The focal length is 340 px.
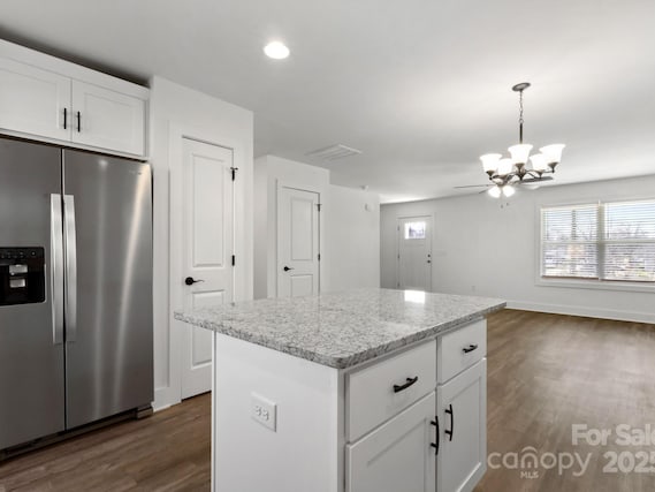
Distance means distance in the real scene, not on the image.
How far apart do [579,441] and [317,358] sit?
224cm

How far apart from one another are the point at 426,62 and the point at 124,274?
8.16ft

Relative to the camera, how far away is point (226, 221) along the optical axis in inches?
115

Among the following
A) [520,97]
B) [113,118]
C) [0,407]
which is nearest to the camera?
[0,407]

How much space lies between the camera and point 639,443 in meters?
2.12

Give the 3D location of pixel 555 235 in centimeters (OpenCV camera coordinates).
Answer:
(429, -19, 648)

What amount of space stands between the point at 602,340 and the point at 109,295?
5.61 meters

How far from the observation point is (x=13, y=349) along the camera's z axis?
1.81m

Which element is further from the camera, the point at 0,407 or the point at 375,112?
the point at 375,112

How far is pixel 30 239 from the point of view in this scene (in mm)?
1877

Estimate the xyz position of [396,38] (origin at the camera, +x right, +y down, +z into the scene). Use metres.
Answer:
(0.42, -1.26, 2.07)

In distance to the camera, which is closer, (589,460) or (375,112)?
(589,460)

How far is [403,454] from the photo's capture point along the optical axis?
1101mm

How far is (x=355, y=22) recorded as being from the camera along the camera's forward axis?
192cm

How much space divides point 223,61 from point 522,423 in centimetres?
322

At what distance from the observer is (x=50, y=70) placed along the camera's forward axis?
2.07m

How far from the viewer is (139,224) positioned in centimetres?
232

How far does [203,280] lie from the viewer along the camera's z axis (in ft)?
9.03

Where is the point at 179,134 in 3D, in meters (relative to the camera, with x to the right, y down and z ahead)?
(-1.16, -0.87, 2.62)

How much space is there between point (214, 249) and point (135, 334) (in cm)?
87

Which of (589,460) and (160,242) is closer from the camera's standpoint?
(589,460)

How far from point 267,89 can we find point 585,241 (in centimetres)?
627

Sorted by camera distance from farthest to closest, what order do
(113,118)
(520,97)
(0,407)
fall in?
1. (520,97)
2. (113,118)
3. (0,407)
